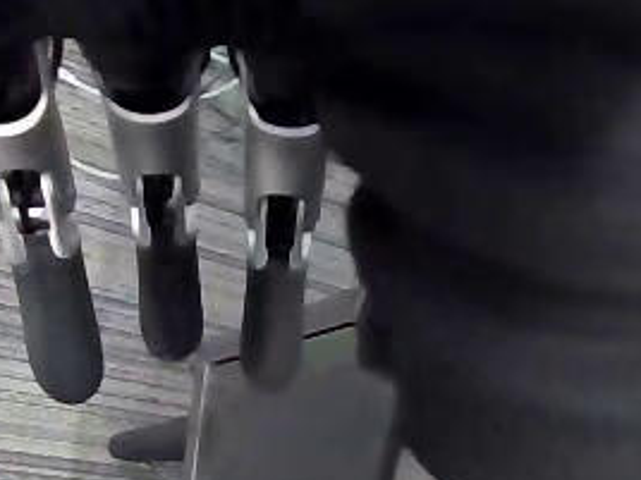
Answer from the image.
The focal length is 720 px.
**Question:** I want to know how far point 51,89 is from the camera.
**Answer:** 4.2 inches, roughly.

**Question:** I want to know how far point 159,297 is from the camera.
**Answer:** 6.2 inches, roughly.

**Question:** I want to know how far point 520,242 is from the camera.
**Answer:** 2.9 inches, roughly.

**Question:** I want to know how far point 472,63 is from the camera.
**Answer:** 2.5 inches, roughly.

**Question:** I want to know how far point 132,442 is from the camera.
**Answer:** 23.5 inches, roughly.

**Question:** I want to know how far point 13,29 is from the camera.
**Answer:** 3.3 inches, roughly.

